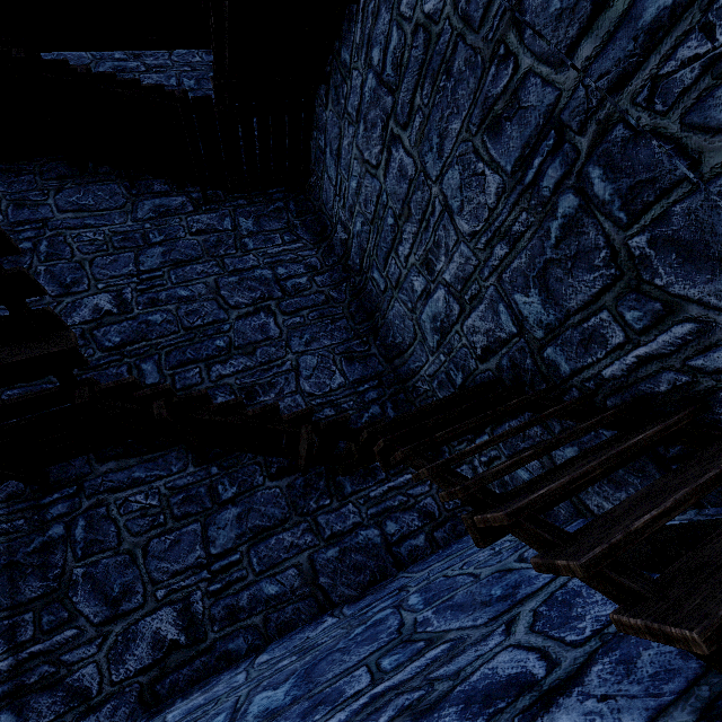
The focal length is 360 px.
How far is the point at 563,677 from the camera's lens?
1574 millimetres

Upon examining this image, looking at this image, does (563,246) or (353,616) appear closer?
(563,246)

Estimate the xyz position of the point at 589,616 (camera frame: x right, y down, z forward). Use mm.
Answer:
(1222, 1367, 1931)

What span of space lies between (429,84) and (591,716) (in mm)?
4875

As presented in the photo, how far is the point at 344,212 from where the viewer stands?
677 cm

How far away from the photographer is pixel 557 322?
3.22 m

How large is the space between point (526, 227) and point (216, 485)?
5.13 meters

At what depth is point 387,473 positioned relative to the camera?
19.0ft

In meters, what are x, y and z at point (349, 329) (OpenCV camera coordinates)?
(-0.23, -0.59, 6.86)

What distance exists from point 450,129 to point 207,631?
21.3ft

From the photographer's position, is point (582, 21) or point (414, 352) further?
point (414, 352)

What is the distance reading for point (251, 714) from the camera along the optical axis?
2.73 metres

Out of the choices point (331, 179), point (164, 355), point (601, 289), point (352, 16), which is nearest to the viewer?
point (601, 289)

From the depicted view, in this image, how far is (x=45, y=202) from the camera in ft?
22.9

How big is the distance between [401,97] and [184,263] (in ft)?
15.8

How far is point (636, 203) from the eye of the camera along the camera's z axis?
7.84 ft

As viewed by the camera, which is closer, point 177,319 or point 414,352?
point 414,352

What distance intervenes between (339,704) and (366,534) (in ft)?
10.2

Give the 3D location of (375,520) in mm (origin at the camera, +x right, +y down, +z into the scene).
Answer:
(212, 2404, 5438)

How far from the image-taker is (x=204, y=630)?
453 centimetres

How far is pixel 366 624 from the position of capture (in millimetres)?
3562

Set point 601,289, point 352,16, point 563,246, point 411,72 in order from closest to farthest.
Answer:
point 601,289 < point 563,246 < point 411,72 < point 352,16

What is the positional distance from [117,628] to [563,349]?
5.97 metres
